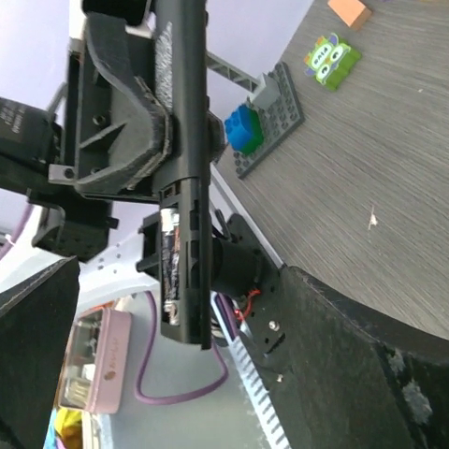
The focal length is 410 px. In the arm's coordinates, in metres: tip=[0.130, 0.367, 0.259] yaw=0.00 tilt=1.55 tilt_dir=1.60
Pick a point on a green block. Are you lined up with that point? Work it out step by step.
Green block: at (330, 61)
Spot straight below the gripper: (177, 271)
Error right in the picture ≈ -0.016 m (measured parallel to the ground, though from here the point appears right of the landing spot)
Error up in the picture ≈ 0.359 m
Picture right, in the arm's axes = (cos(yaw), sin(yaw)) = (cos(0.00), sin(0.00)) = (1.000, 0.000)
Picture up, in the arm's axes = (-sin(yaw), cos(yaw)) = (0.000, 1.000)
Move = error right × picture right + error up × picture up = -0.016 × (1.000, 0.000) + 0.359 × (0.000, 1.000) = (-0.016, 0.359) m
Target = tip + move = (0.130, 0.367) + (-0.016, 0.359) = (0.114, 0.726) m
Distance to move = √((-0.016)² + 0.359²) = 0.359 m
Lined up (within 0.02 m)? 0.359 ≥ 0.02, so no
